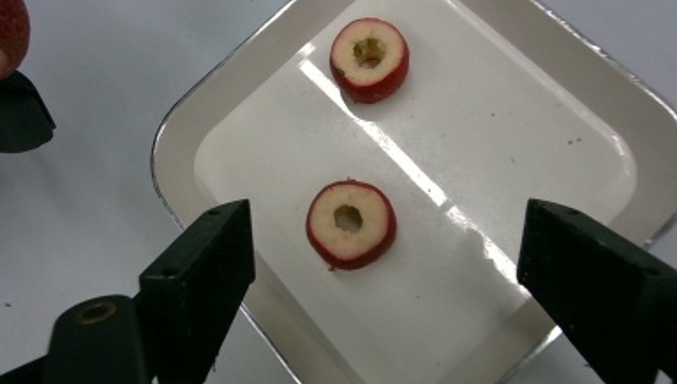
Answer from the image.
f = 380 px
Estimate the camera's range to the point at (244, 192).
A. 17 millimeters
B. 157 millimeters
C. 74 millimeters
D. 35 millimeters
B. 157 millimeters
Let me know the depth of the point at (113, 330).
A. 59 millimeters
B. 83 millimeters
A. 59 millimeters
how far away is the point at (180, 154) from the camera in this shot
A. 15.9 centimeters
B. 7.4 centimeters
A. 15.9 centimeters
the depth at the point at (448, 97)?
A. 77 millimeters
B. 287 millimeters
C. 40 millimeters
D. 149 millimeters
D. 149 millimeters
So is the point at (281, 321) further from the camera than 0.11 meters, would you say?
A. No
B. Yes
B. Yes
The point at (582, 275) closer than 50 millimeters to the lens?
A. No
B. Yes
A. No
